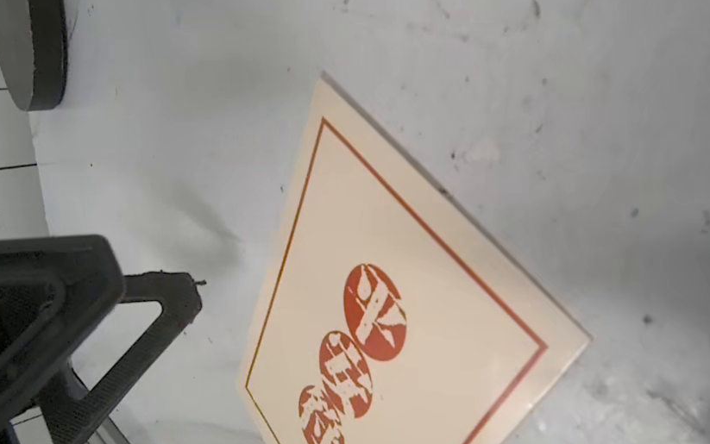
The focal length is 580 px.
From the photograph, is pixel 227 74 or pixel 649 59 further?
pixel 227 74

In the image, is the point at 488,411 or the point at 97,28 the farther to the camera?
the point at 97,28

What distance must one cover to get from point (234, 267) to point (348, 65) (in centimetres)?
10.1

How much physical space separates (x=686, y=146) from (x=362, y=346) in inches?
4.03

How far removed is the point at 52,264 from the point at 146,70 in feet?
0.504

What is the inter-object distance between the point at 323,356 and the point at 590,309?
98 millimetres

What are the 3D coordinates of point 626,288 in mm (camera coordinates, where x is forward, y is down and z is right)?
(114, 13, 51)

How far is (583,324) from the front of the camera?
0.122 metres

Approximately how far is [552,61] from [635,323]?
0.050 m

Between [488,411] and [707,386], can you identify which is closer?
[707,386]

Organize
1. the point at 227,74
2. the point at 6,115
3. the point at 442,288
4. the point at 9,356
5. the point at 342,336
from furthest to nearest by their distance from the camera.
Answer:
1. the point at 6,115
2. the point at 227,74
3. the point at 342,336
4. the point at 442,288
5. the point at 9,356

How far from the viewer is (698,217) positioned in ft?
0.342

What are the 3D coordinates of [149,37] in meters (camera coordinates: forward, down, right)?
(0.260, -0.074, -0.091)

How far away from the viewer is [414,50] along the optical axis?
0.147m

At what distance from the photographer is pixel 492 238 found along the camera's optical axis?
13.6 cm

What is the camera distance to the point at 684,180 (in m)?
0.105

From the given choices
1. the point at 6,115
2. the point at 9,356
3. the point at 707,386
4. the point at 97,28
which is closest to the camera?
the point at 707,386

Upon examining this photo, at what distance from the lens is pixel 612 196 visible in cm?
11.5

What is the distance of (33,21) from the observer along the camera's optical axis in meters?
0.335

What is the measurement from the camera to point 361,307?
0.576 feet

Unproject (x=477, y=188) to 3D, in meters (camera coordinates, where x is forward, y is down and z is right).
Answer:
(0.138, -0.006, 0.027)

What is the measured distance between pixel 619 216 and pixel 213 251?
173 mm

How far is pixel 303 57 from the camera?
0.180m
